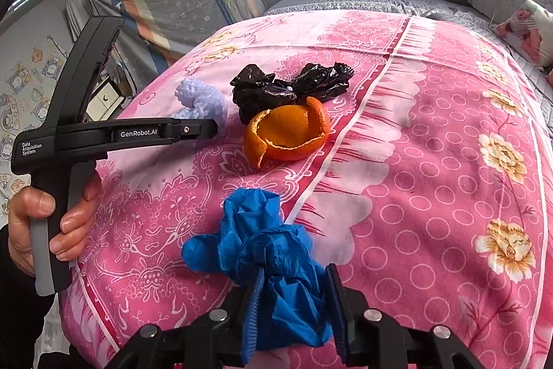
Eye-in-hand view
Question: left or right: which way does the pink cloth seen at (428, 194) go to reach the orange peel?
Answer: left

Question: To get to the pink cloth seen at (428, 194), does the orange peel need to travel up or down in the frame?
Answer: down

